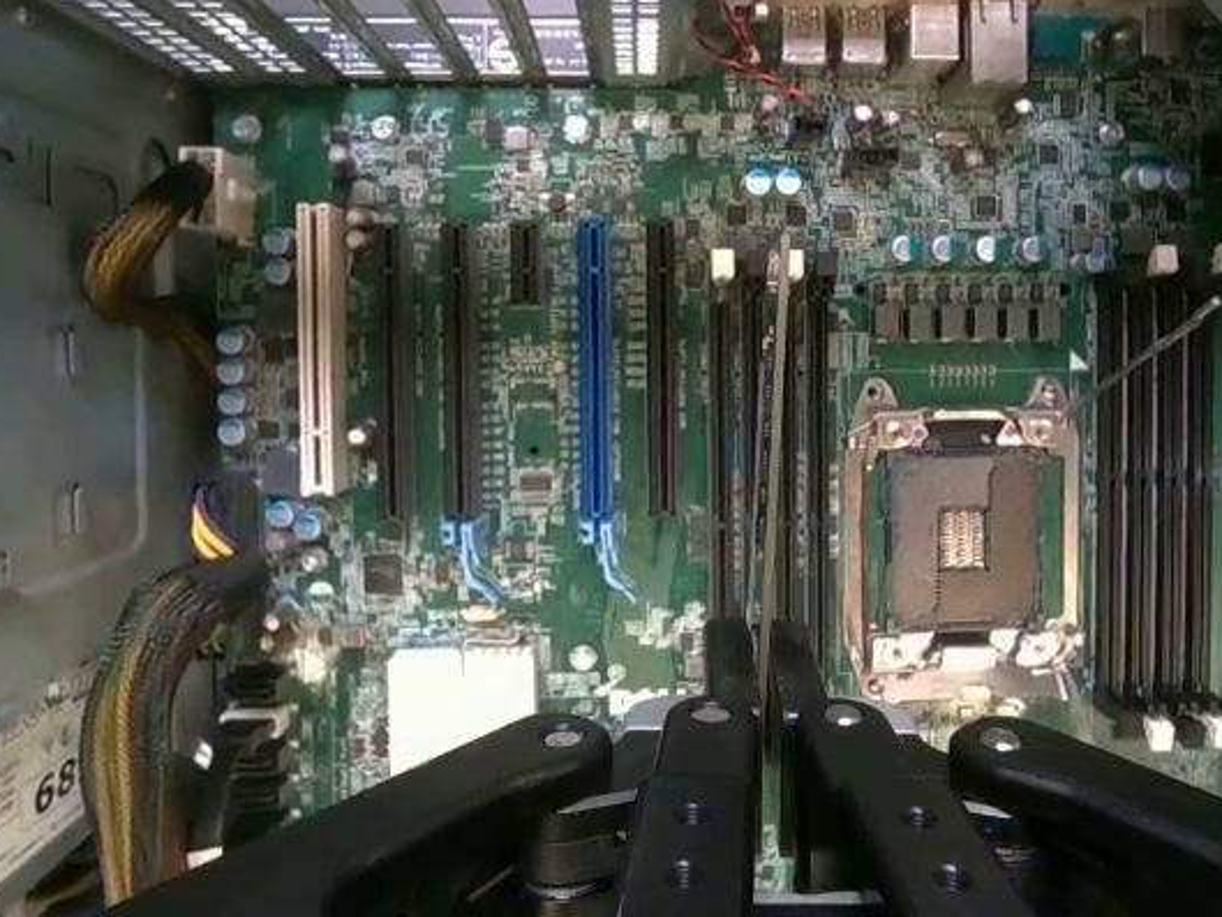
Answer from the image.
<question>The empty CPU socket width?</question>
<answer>0.074 m</answer>
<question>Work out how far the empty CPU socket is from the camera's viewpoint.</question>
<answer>0.288 m</answer>
